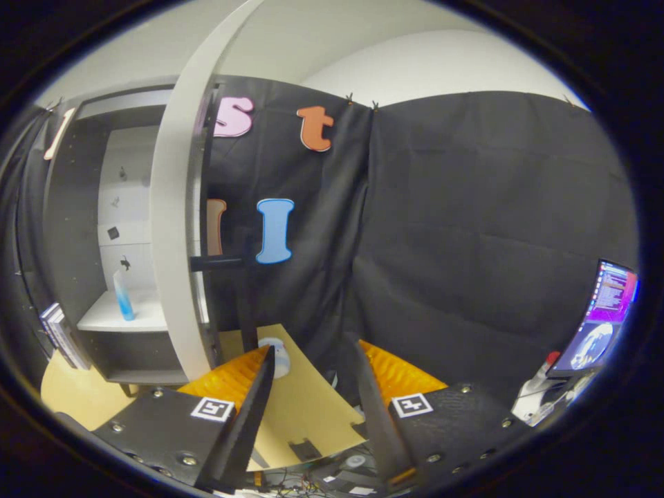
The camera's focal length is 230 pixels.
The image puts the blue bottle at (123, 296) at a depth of 35 centimetres.
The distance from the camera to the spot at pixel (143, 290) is 52 centimetres.
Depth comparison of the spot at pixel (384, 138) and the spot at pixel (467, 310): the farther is the spot at pixel (384, 138).
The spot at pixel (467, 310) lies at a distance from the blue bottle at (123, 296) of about 97 centimetres.
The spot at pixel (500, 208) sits 52 centimetres from the camera.
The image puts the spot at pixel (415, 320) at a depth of 77 centimetres.
